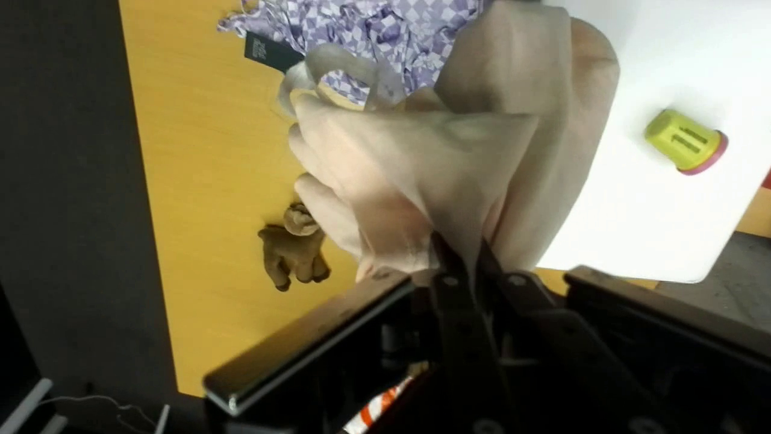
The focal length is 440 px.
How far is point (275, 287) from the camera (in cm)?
88.8
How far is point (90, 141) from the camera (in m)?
1.67
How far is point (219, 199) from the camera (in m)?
0.78
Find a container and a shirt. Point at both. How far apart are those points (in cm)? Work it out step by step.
Container: pixel (680, 138), depth ~ 43.8 cm
Shirt: pixel (415, 163), depth ~ 16.9 cm
Difference across the image ~ 28.7 cm
Depth difference = 43.8 - 16.9 = 26.9 cm
Distance = sqrt(difference across the image**2 + depth difference**2) = sqrt(28.7**2 + 26.9**2) = 39.3 cm
